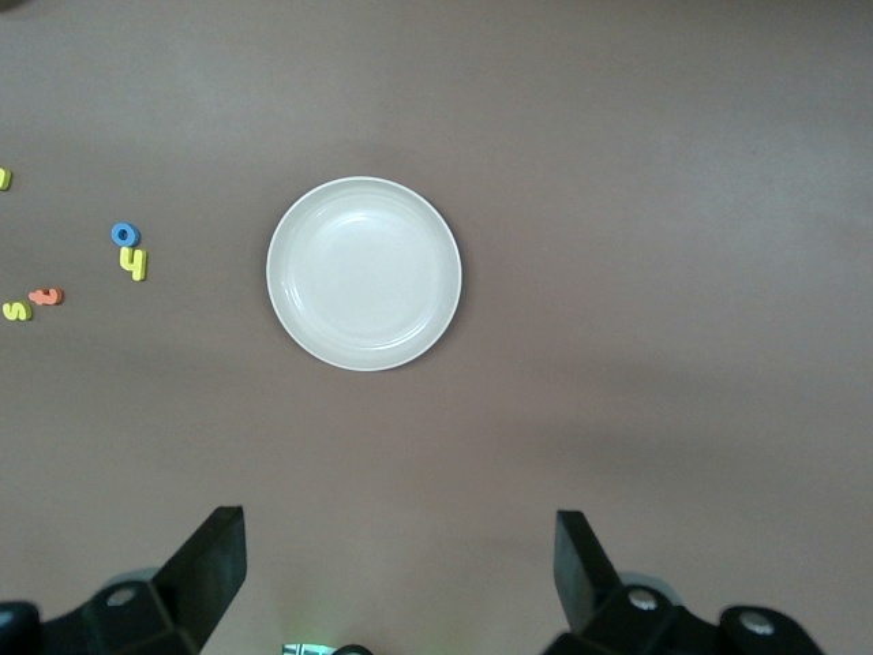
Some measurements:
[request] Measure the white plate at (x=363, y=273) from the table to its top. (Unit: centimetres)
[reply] 2.0 cm.
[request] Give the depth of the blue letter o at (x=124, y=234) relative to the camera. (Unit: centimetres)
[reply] 55.7 cm.
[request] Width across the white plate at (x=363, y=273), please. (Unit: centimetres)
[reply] 19.9 cm.
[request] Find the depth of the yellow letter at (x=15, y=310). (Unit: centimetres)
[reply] 56.8 cm.
